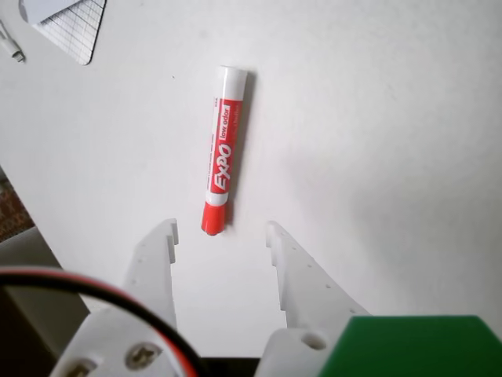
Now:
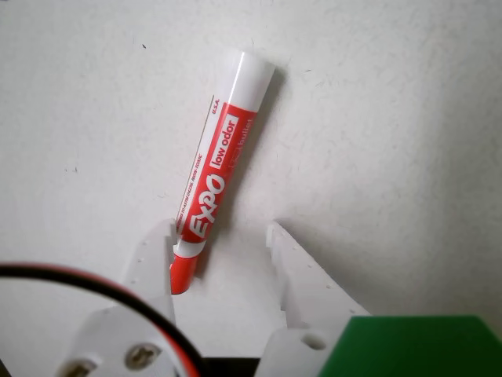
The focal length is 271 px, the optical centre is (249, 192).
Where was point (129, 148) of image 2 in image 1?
[172, 142]
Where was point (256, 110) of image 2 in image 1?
[241, 99]
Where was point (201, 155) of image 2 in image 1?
[213, 134]
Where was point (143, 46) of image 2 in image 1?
[172, 76]
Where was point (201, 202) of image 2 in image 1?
[218, 164]
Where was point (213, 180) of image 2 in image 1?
[223, 148]
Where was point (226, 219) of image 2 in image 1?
[239, 178]
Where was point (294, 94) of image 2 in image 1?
[264, 85]
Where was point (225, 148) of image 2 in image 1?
[226, 126]
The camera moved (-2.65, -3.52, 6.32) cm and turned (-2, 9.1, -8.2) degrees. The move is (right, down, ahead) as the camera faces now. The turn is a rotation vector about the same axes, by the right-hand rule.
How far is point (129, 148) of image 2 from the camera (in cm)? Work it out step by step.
Same point in image 1: (172, 142)
Lens distortion: small
With the camera's turn undone = (172, 142) rotated by (2, -9.1, 8.2) degrees = (132, 114)
Shift in y = 114 − 148 = -34 px
Pixels from centre = 114 − 192 = -78 px
Depth = (focal length × move down − pixels from centre × move ahead) / shift = (271 × (-3.52) − (-78) × 6.32) / (-34) = (-953.92 − (-492.96)) / (-34) = -460.96 / (-34) = 13.6 cm
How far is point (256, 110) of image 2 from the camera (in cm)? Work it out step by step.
Same point in image 1: (241, 99)
Lens distortion: small
With the camera's turn undone = (241, 99) rotated by (2, -9.1, 8.2) degrees = (212, 84)
Shift in x = 212 − 256 = -44 px
Pixels from centre = 212 − 249 = -37 px
Depth = (focal length × move right − pixels from centre × move ahead) / shift = (271 × (-2.65) − (-37) × 6.32) / (-44) = (-718.15 − (-233.84)) / (-44) = -484.31 / (-44) = 11.0 cm
